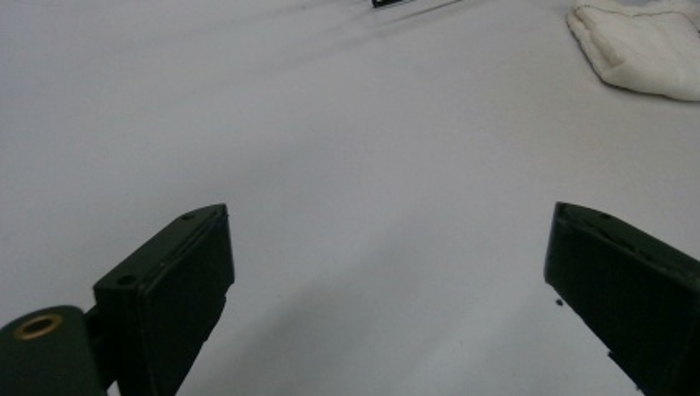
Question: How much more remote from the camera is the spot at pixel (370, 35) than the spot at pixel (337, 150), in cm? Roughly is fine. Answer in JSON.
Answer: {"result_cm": 8}

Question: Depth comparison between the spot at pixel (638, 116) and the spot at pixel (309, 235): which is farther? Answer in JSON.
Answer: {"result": "spot at pixel (638, 116)"}

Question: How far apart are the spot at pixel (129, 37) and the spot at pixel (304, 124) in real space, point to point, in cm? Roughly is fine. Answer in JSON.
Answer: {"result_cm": 14}

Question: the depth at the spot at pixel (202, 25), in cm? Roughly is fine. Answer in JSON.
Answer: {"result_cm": 25}

